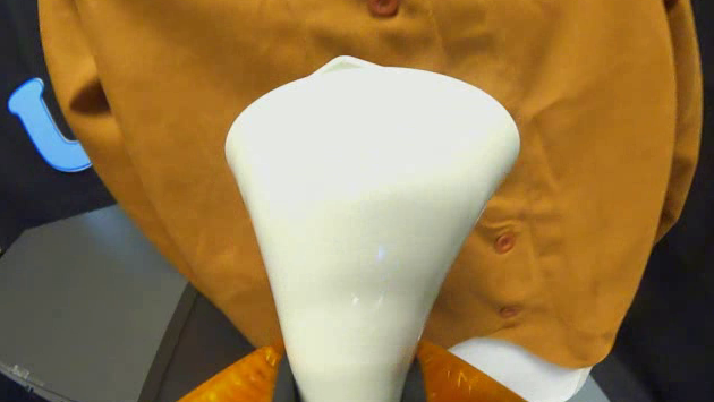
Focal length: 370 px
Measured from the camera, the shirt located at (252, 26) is 159 mm away.
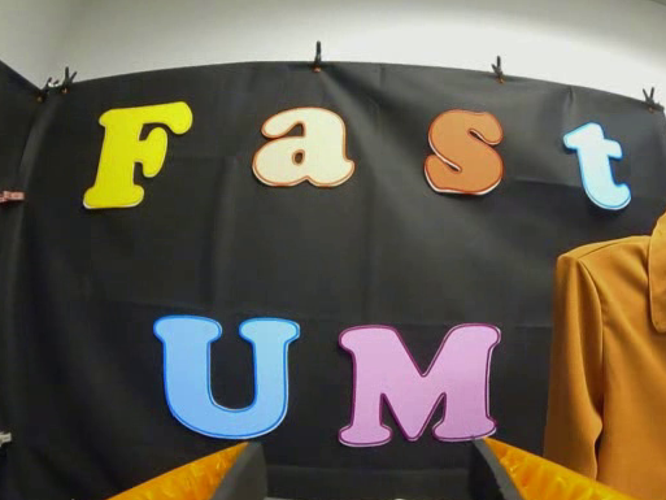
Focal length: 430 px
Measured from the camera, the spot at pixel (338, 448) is 844 mm away.
